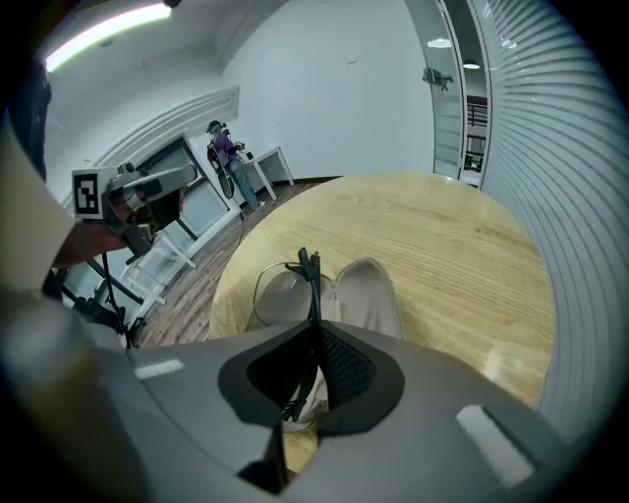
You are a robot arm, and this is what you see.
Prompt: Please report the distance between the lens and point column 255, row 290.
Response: Close to 239 mm.

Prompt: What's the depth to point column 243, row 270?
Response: The camera is 282 mm from point column 243, row 270.

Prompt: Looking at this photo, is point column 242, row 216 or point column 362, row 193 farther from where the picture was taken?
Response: Point column 242, row 216, by depth.

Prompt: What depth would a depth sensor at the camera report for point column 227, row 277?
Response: Estimated at 286 mm.

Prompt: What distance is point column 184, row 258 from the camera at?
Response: I'd estimate 1688 mm.

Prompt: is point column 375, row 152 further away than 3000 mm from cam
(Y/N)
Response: N.

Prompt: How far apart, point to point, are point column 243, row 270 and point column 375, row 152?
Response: About 1838 mm apart.

